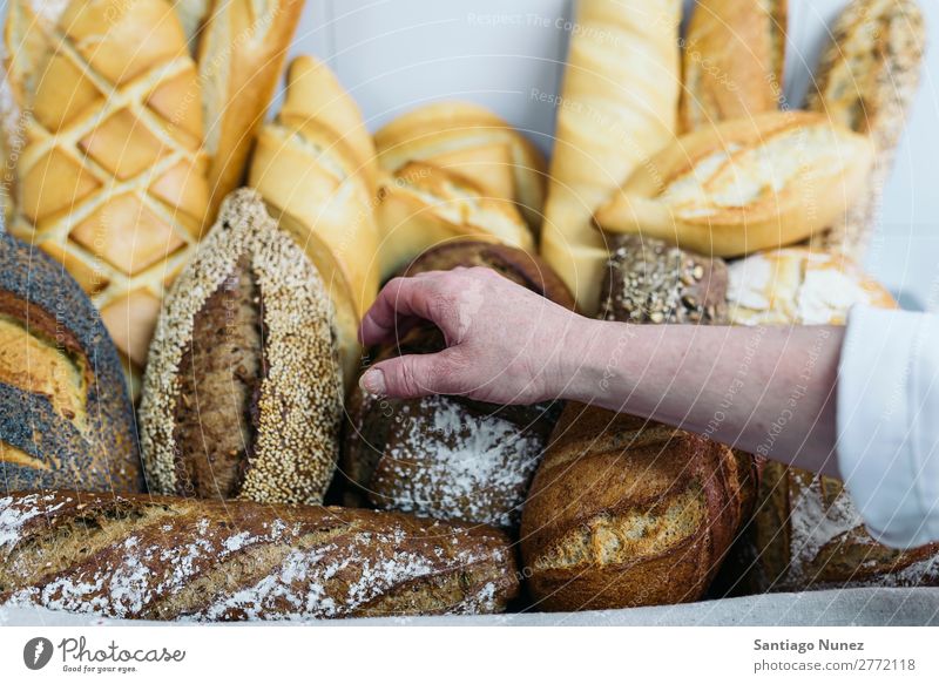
| est. distance the bread roll @ x=324, y=191 to the bread loaf @ x=243, y=371 | 14.1 cm |
| estimated depth of the bread roll @ x=324, y=191 | 74.9 cm |
| estimated depth of the baguette @ x=744, y=184 | 75.0 cm |
| spatial distance pixel x=930, y=158 to the baguette @ x=744, y=184 | 16.1 cm |
| depth reading for pixel x=762, y=212 | 74.7 cm |
| lens-to-bread loaf @ x=243, y=371 distance | 70.7 cm |
